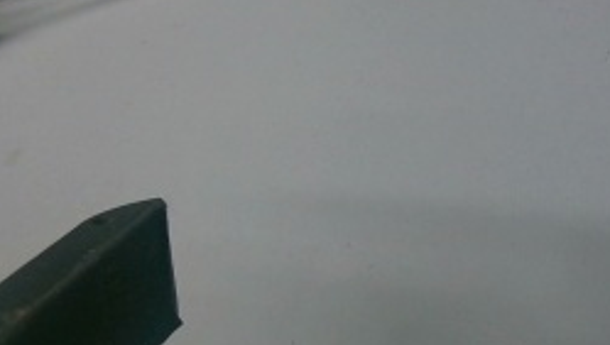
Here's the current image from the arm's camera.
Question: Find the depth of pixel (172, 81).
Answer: Roughly 0.208 metres from the viewpoint.

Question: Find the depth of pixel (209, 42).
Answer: Roughly 0.216 metres from the viewpoint.

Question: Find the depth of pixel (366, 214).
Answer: Roughly 0.150 metres from the viewpoint.

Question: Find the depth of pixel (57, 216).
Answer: Roughly 0.182 metres from the viewpoint.

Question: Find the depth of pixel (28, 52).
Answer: Roughly 0.245 metres from the viewpoint.

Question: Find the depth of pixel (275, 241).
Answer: Roughly 0.153 metres from the viewpoint.

